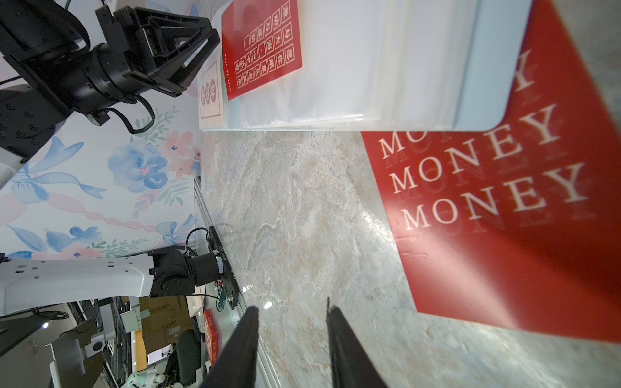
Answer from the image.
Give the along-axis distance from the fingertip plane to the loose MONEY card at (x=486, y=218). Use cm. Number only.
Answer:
2.6
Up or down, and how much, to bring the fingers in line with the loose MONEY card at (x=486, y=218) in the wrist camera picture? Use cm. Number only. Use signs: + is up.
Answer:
+3.2
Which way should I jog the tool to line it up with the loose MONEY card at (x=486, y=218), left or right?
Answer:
right
